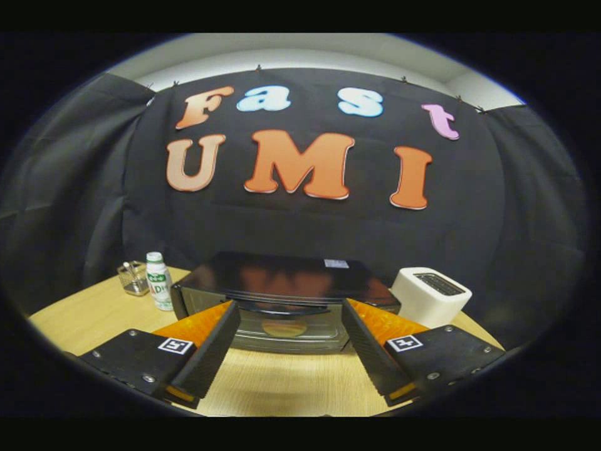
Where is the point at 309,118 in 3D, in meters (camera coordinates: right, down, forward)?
(0.038, -0.437, 0.636)

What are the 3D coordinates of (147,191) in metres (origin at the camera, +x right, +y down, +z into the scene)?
(-0.671, -0.185, 0.712)

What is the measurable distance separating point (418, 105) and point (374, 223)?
0.625 meters

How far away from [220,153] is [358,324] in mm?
748

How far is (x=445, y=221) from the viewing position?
0.663 metres

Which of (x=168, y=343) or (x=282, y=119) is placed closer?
(x=168, y=343)

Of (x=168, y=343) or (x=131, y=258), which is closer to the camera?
(x=168, y=343)

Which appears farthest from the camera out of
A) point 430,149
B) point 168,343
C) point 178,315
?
point 430,149

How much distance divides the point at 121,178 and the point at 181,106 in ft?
1.606

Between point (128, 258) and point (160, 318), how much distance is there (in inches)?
26.26

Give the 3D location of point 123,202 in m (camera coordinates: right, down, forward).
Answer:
(-0.861, -0.141, 0.723)

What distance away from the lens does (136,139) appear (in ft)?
2.197

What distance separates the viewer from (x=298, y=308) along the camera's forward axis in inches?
10.78

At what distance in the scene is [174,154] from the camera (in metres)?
0.680

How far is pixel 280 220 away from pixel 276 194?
10.3cm

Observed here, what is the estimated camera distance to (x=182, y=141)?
2.197 feet

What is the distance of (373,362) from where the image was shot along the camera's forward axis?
7.8 centimetres

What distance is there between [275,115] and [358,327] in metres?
0.760

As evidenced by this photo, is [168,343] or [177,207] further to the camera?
[177,207]

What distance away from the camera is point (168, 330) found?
86 mm

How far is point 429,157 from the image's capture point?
631 millimetres

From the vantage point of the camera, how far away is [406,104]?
0.603m

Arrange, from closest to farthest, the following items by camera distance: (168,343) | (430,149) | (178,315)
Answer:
(168,343), (178,315), (430,149)
